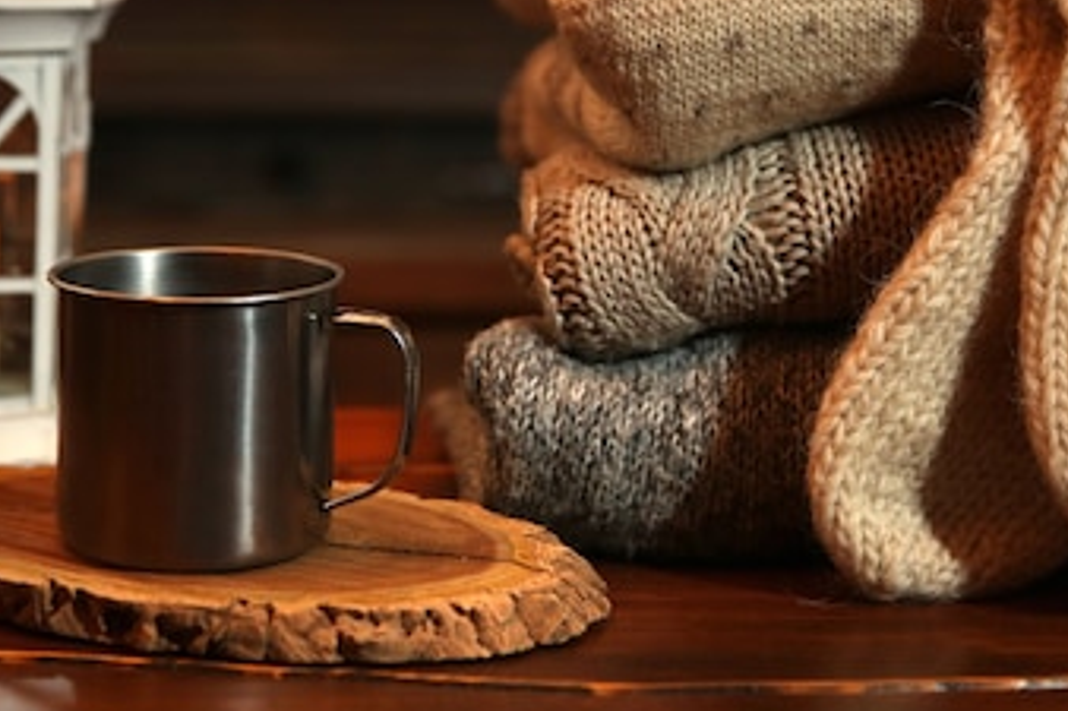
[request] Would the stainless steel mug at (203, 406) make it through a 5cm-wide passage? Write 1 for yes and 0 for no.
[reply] 0
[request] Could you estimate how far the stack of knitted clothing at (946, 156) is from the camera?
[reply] 114.5cm
